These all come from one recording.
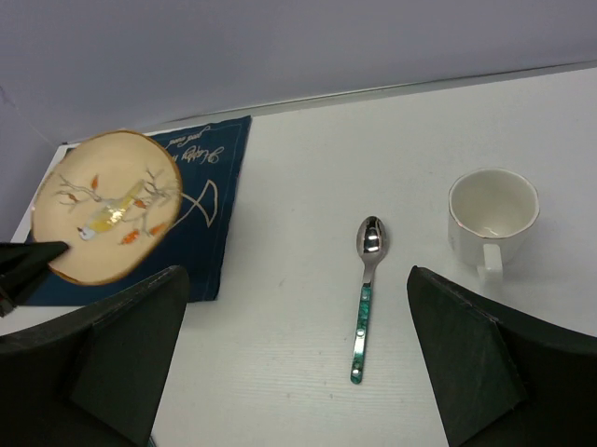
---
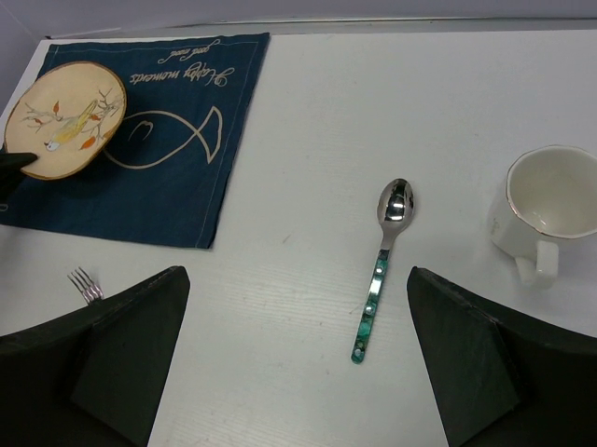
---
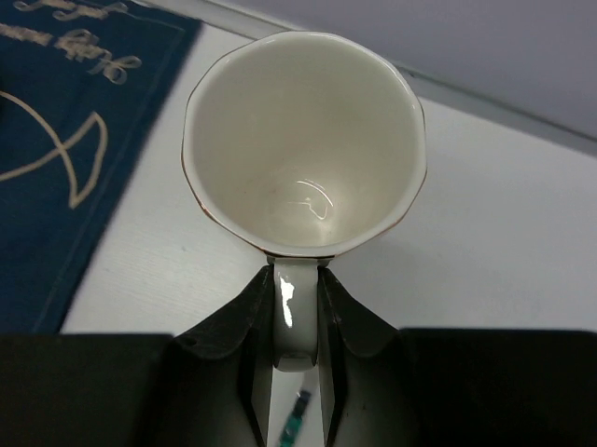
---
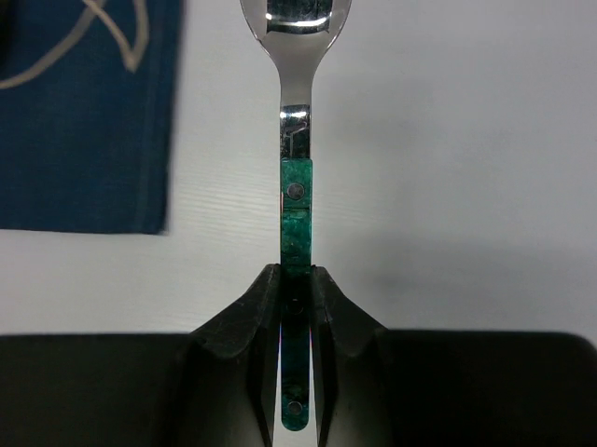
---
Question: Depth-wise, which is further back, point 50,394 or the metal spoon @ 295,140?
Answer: The metal spoon @ 295,140

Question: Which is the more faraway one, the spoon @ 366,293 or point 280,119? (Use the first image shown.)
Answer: Point 280,119

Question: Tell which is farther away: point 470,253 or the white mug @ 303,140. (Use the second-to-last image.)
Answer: Point 470,253

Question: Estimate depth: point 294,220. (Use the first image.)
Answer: 562 mm

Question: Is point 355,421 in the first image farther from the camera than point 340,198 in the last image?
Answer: Yep

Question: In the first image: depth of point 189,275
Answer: 565 mm

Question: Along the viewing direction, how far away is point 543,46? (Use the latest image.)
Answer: 249 mm

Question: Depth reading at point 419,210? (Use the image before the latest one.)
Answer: 371 mm

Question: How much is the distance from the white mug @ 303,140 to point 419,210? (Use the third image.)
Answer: 236 mm

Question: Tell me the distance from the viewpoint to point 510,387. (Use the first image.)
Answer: 75 mm

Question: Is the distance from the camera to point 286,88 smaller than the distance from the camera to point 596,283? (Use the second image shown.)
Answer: Nope

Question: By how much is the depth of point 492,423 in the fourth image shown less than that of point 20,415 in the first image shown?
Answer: 35 mm

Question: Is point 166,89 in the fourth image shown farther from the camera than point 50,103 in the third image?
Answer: Nope

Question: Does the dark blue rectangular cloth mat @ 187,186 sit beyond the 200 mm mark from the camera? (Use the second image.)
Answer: Yep

